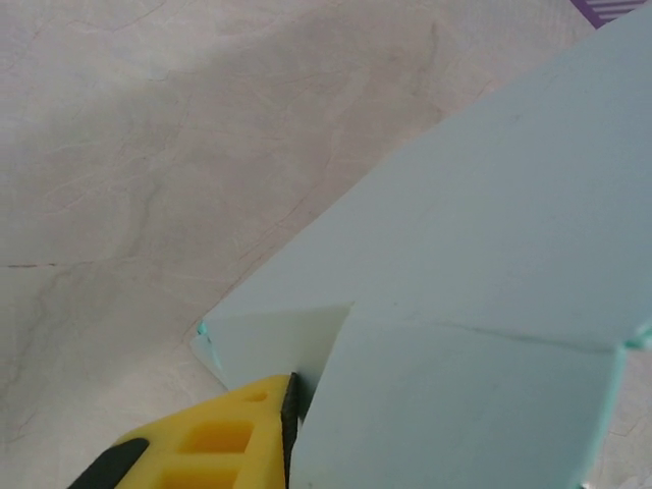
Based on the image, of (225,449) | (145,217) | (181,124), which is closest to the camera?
(225,449)

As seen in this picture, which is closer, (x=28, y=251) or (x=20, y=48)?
(x=28, y=251)

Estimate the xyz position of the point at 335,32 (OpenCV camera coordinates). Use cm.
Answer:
(1.1, -15.9, 29.5)

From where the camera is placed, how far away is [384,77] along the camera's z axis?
0.296 m

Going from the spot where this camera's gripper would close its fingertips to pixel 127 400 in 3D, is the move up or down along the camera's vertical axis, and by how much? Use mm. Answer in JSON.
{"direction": "down", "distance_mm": 30}

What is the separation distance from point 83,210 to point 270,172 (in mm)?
98

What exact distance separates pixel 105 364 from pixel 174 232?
67mm

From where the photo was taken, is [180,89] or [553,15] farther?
[553,15]

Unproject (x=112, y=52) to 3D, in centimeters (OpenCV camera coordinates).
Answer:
(-11.6, -10.8, 22.1)

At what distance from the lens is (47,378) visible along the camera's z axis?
159 mm

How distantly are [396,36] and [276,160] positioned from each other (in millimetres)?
170

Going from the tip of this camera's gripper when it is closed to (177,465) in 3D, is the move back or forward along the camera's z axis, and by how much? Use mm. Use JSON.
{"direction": "back", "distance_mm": 36}

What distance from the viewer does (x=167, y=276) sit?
190 mm

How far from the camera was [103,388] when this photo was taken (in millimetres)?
165

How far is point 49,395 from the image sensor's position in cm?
15.8

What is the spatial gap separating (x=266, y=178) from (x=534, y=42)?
1.127 feet

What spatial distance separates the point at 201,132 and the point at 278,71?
74mm

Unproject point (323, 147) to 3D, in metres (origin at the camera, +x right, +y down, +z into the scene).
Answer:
(0.002, -0.062, 0.252)

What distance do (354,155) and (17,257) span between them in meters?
0.187

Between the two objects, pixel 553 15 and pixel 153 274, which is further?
pixel 553 15

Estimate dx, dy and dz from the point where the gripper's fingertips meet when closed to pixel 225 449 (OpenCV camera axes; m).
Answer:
(-0.018, 0.002, -0.021)

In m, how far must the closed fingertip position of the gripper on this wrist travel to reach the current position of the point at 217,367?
0.096

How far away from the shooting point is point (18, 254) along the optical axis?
171mm

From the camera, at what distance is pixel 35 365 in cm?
15.9

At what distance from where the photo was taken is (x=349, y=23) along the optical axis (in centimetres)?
30.4

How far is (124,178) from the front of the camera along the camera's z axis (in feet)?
0.653

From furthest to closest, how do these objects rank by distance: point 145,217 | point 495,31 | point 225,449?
1. point 495,31
2. point 145,217
3. point 225,449
